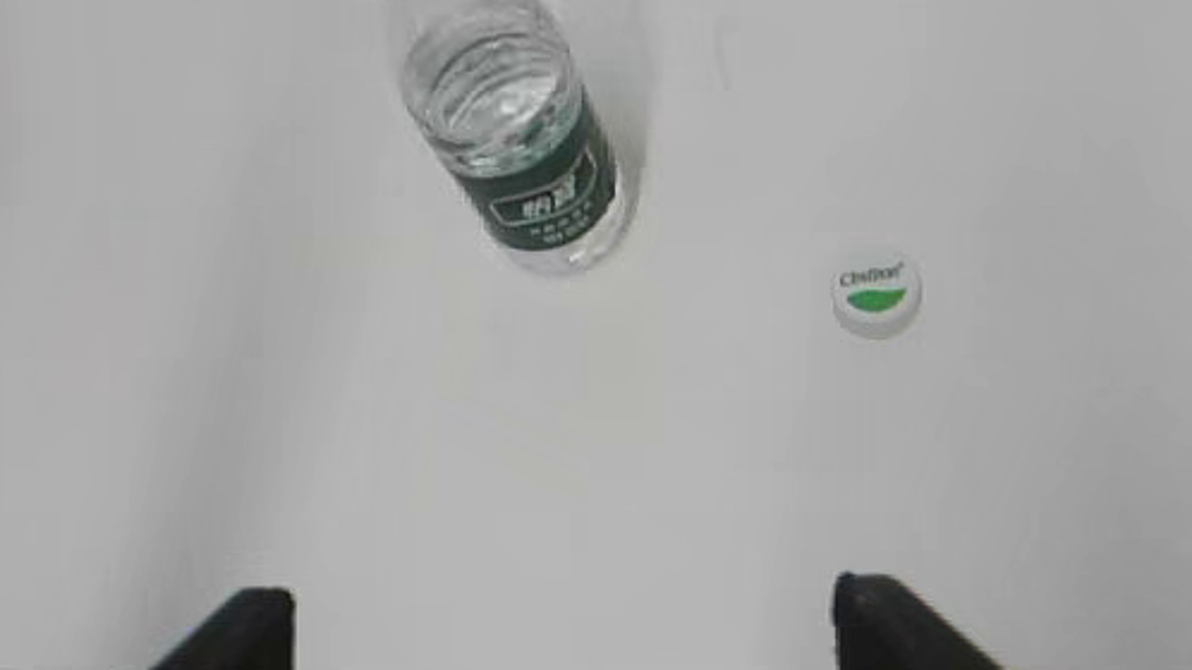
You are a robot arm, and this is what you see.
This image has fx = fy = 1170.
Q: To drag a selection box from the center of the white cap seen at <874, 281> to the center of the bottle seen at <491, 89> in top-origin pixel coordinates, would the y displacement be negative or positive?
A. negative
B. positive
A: A
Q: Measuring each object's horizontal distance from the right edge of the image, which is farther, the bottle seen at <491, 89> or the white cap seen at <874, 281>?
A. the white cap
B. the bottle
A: B
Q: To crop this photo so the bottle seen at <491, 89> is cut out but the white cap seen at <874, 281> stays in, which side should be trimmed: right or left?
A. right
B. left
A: B
